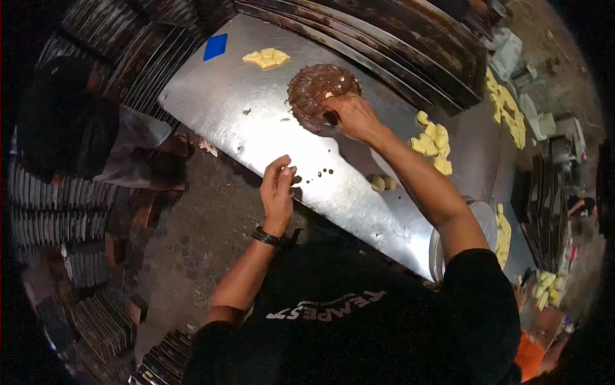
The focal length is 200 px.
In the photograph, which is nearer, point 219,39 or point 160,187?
point 219,39

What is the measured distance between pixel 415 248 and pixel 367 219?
18.0 centimetres

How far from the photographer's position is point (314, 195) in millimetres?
484

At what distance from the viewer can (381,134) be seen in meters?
0.307

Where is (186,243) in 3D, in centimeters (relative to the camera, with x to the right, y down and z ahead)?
(-88.1, 39.0, 115.7)

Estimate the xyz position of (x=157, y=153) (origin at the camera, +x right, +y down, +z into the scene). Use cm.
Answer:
(-107.0, -24.4, 104.5)

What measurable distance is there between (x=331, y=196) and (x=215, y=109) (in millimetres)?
401

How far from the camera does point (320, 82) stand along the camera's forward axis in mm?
437

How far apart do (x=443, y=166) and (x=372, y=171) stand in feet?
0.764

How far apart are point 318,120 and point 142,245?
5.341 feet

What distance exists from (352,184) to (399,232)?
0.188 m

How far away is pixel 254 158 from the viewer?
1.568 feet

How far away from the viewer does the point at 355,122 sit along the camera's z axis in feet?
1.053

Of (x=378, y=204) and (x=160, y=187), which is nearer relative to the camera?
(x=378, y=204)

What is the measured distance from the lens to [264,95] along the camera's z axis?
1.606 ft

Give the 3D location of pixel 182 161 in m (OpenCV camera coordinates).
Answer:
(-0.929, -0.199, 1.199)

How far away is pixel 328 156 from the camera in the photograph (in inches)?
19.24

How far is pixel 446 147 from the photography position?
487 mm

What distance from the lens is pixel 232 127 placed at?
48.1 centimetres

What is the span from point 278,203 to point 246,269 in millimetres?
129
